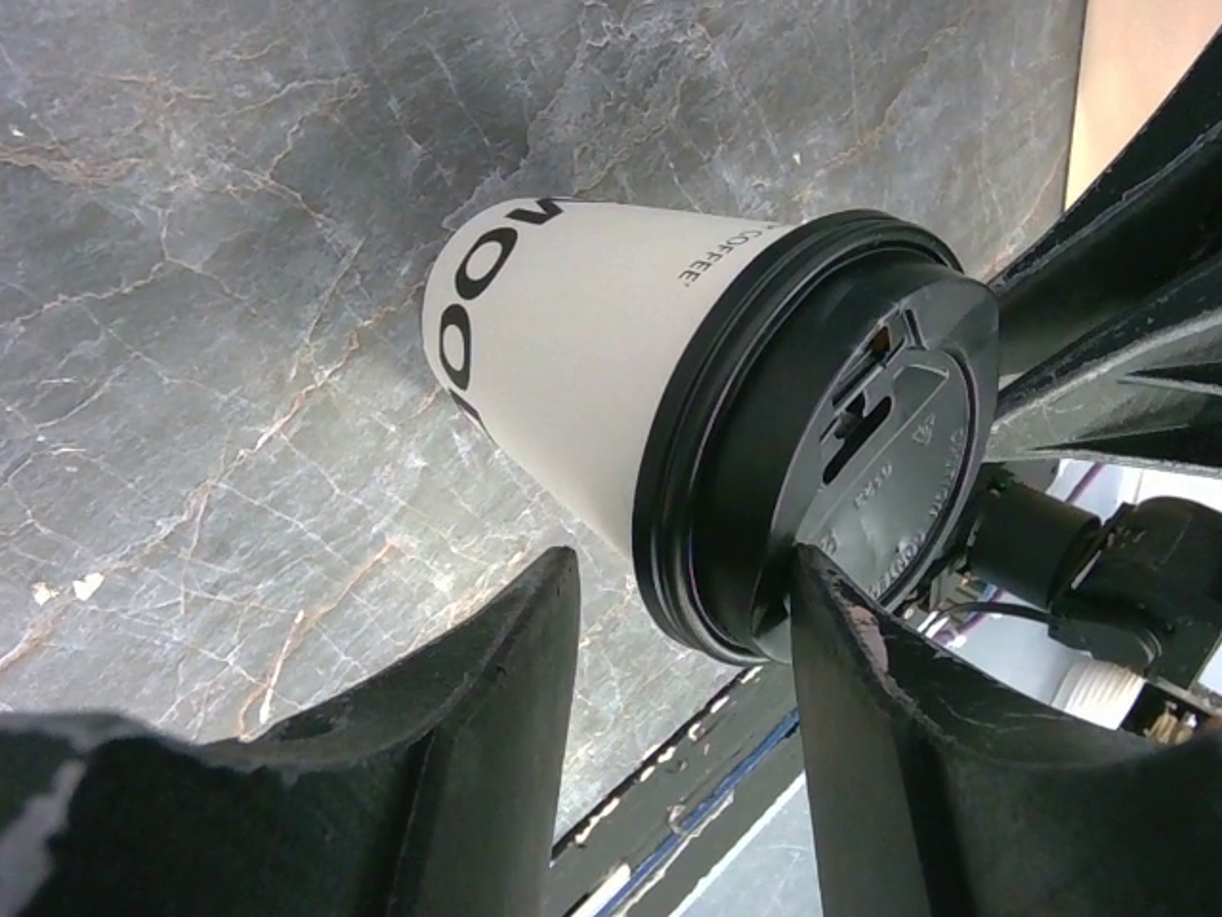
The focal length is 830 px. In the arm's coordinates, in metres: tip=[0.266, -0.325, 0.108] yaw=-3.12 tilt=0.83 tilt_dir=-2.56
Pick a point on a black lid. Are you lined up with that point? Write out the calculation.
Black lid: at (827, 405)
Spot straight below the gripper: (680, 563)
Gap right in the image ≈ 0.012 m
Gap up in the image ≈ 0.035 m
Image right, in the arm's axes = (cos(yaw), sin(yaw)) = (cos(-3.12), sin(-3.12)) = (-1.000, -0.022)
Image up, in the arm's axes = (-sin(yaw), cos(yaw)) = (0.022, -1.000)
Move = gap right · image right + gap up · image up = 0.012 · (-1.000, -0.022) + 0.035 · (0.022, -1.000) = (-0.011, -0.035) m
Goal = tip + move = (0.266, -0.325) + (-0.011, -0.035) = (0.255, -0.360) m
Distance to move = √((-0.011)² + (-0.035)²) = 0.037 m
Lined up (within 0.02 m)? 0.037 ≥ 0.02, so no
